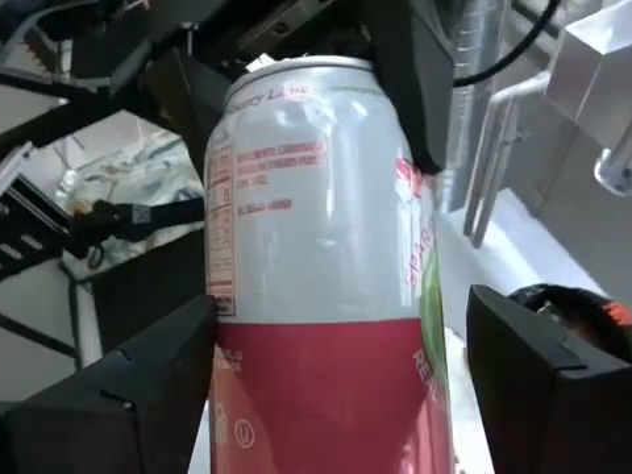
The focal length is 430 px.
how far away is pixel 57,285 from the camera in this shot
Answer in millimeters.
2254 mm, roughly.

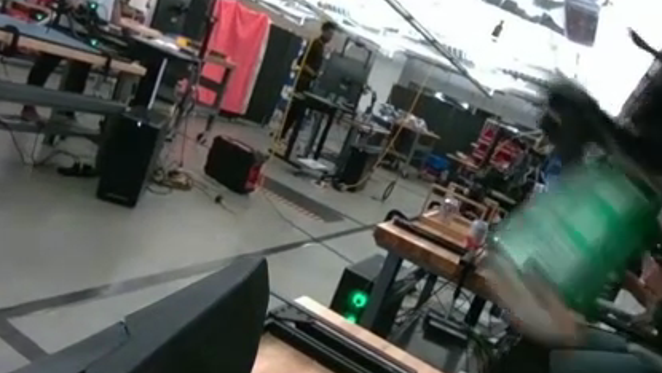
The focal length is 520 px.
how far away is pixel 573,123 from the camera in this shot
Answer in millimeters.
357 mm, roughly.

